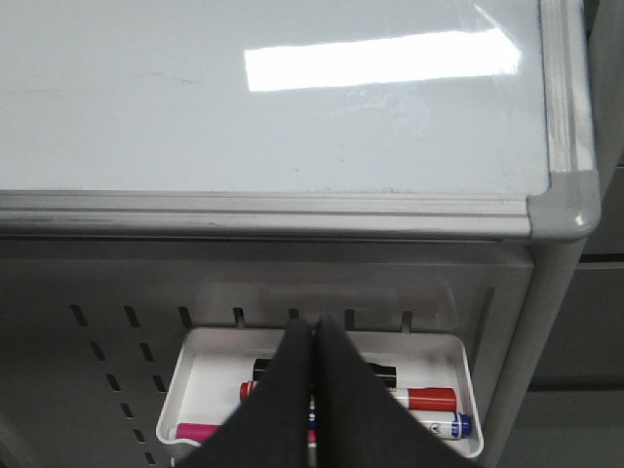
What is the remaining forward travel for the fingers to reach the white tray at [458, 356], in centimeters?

about 18.1 cm

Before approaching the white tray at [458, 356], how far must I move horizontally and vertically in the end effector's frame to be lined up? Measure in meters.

0.102 m right, 0.133 m down

